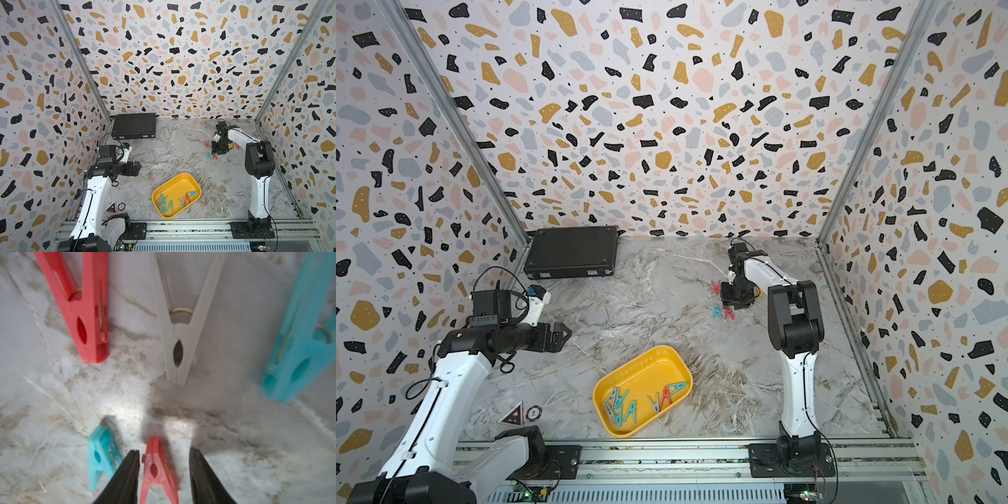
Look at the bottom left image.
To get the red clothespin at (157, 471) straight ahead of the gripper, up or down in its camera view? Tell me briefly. Down, in the image.
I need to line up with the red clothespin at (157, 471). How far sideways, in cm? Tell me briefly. Around 0.6 cm to the left.
